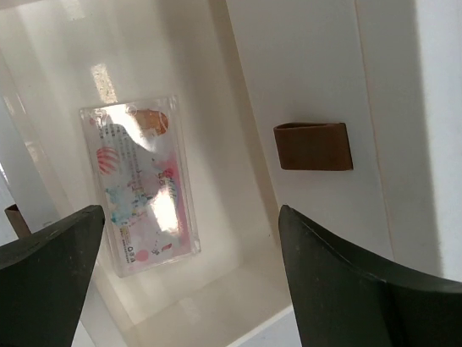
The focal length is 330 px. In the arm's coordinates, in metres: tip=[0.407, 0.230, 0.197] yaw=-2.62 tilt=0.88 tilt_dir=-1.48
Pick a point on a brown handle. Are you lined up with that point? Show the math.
Brown handle: pixel (314, 146)
Where the gripper would land if lowered straight down: (141, 188)
Gap right in the picture ≈ 0.046 m
Gap up in the picture ≈ 0.029 m
Picture right, in the arm's axes = (cos(yaw), sin(yaw)) = (cos(-2.62), sin(-2.62)) = (-0.867, -0.498)
Picture up, in the arm's axes = (-sin(yaw), cos(yaw)) = (0.498, -0.867)
Move = gap right × picture right + gap up × picture up = 0.046 × (-0.867, -0.498) + 0.029 × (0.498, -0.867) = (-0.025, -0.048) m
Target = tip + move = (0.407, 0.230) + (-0.025, -0.048) = (0.382, 0.182) m
Length of the move = √((-0.025)² + (-0.048)²) = 0.054 m
Lined up (within 0.02 m)? 0.054 ≥ 0.02, so no
